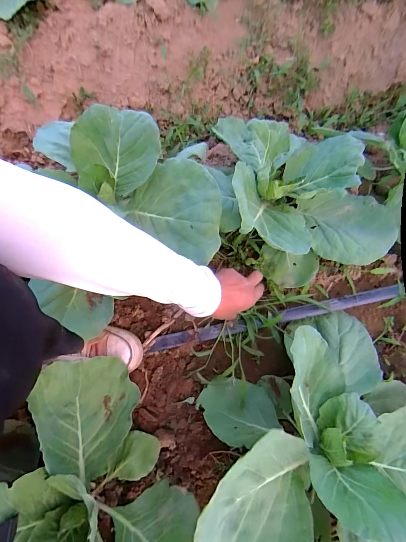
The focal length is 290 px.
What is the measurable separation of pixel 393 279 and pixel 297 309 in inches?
8.28

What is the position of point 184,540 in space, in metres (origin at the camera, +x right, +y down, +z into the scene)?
(-0.021, 0.308, 0.326)

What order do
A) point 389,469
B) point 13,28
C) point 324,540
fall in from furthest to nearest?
point 13,28 → point 389,469 → point 324,540

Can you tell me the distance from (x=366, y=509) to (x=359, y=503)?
0.034 feet

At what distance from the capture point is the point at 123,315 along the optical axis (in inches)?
19.55

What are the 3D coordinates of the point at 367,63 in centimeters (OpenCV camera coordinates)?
(47.5, -59.6, 81.7)

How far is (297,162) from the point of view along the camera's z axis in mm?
519

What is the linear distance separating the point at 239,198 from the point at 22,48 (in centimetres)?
78.7

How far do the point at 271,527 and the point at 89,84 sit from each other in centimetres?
99.0

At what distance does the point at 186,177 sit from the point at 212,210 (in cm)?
7.4

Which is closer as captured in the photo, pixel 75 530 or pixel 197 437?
pixel 75 530

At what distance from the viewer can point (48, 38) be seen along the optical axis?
29.42 inches

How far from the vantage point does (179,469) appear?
0.438 meters

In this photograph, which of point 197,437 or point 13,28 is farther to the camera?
point 13,28

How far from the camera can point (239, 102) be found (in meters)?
0.815

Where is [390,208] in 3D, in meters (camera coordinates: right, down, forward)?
(0.339, -0.113, 0.511)

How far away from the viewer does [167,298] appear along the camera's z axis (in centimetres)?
33.2

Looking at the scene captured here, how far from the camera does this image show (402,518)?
0.294 metres

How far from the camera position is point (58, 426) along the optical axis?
39.0cm

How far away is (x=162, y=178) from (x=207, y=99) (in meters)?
0.491

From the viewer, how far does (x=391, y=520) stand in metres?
0.290

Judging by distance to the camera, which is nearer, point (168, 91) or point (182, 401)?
point (182, 401)

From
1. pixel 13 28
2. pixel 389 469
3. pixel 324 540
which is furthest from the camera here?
pixel 13 28
